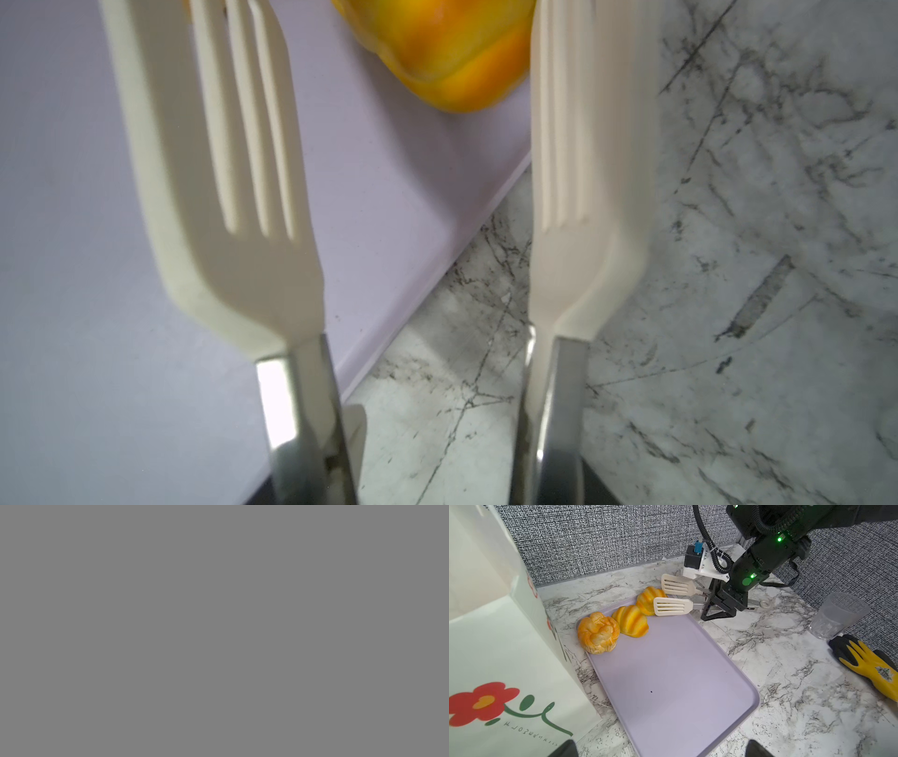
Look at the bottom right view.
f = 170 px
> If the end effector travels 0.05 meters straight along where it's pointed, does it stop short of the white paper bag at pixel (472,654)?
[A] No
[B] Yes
[A] No
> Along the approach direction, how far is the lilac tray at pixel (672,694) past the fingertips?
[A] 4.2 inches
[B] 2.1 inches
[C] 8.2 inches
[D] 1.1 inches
[C] 8.2 inches
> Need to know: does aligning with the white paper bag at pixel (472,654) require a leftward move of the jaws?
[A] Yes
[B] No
[A] Yes
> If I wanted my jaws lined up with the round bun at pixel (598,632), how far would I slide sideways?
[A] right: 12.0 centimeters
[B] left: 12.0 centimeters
[B] left: 12.0 centimeters
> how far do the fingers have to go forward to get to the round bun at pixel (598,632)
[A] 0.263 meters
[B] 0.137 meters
[A] 0.263 meters
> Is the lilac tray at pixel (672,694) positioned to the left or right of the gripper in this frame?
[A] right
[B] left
[A] right
